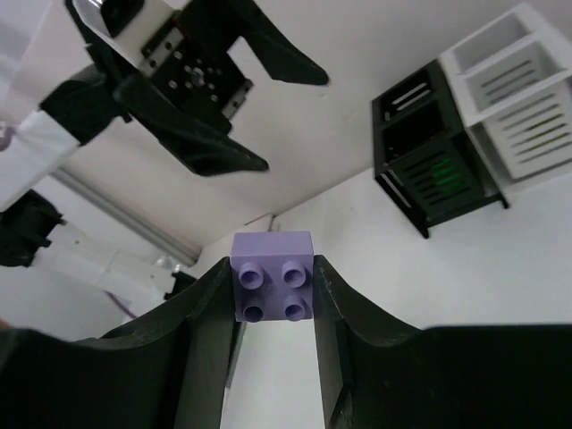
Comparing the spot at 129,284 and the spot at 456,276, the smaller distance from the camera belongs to the spot at 456,276.
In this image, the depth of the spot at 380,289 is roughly 47.4 cm.
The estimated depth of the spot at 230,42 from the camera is 31.4 cm.
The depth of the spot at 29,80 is 69.3 cm.
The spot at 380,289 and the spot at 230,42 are 34.7 cm apart.
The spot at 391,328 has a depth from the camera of 7.4 cm.
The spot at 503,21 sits 43.2 cm from the camera.
